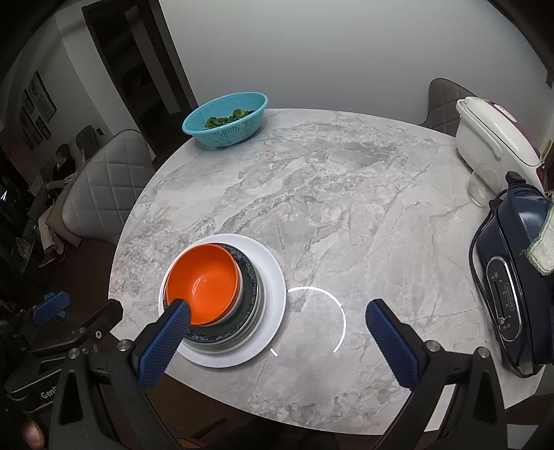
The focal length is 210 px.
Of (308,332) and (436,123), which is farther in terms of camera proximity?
(436,123)

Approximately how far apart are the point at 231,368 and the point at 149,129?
3.490 meters

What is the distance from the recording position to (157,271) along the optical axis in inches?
14.88

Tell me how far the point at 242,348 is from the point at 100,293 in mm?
1782

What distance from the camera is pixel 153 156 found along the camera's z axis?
1.992 meters

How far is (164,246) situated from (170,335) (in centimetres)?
37.3

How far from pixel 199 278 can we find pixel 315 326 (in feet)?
0.611

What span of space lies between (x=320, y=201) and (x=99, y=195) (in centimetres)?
74.8

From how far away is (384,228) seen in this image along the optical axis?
35.1 cm

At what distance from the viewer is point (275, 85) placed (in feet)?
2.971

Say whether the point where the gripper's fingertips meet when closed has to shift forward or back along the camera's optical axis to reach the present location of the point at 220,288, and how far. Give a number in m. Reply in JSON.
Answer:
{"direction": "forward", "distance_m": 0.158}

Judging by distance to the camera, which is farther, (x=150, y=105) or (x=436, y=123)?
(x=150, y=105)

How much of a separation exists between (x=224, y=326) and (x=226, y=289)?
0.055 m

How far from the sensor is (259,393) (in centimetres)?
24.8

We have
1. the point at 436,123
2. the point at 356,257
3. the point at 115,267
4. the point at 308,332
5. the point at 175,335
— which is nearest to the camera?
the point at 175,335

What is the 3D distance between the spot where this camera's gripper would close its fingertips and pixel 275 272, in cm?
18.9

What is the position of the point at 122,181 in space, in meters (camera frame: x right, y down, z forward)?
(-0.597, -0.222, 0.636)

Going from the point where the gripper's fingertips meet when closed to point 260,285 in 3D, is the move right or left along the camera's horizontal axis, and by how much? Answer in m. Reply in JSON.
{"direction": "left", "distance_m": 0.026}

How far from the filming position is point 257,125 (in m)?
0.528

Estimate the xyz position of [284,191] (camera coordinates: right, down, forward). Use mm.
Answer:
(14, -98, 428)

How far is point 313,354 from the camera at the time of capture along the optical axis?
0.882 feet

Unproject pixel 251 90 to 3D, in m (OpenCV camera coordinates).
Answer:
(-0.143, -0.815, 0.956)

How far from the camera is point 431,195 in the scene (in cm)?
37.2

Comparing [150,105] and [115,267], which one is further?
[150,105]

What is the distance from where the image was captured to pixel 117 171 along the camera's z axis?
60.9cm

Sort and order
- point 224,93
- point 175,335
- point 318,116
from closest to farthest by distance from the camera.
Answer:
point 175,335 < point 318,116 < point 224,93

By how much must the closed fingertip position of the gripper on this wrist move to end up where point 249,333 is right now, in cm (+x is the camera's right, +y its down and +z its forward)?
(-3.9, 9.3, 13.8)
